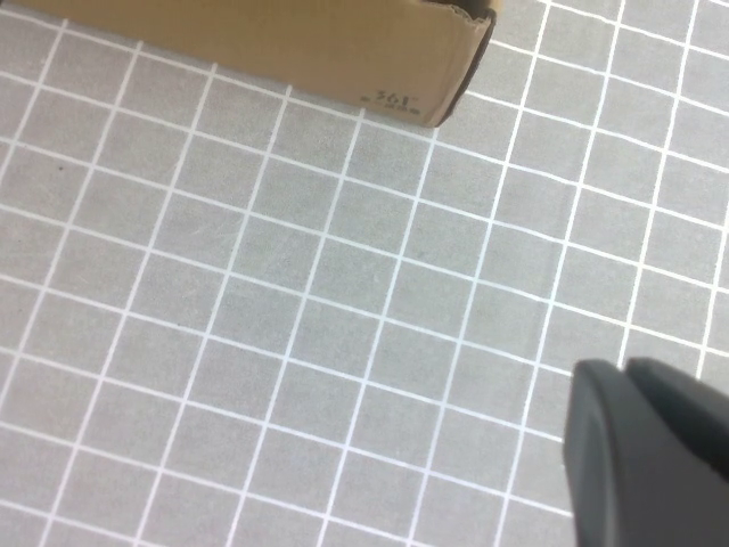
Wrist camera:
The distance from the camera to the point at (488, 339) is 413mm.
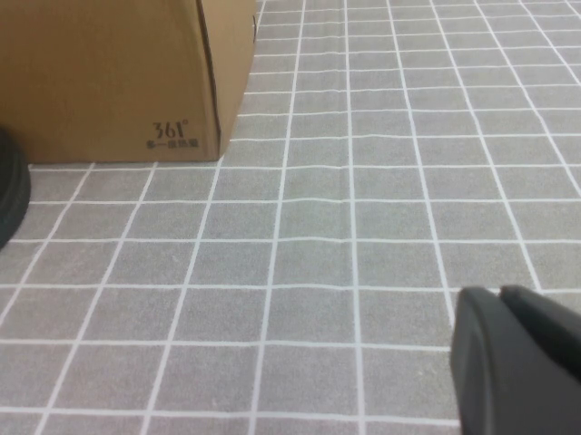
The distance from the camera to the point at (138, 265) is 328mm.
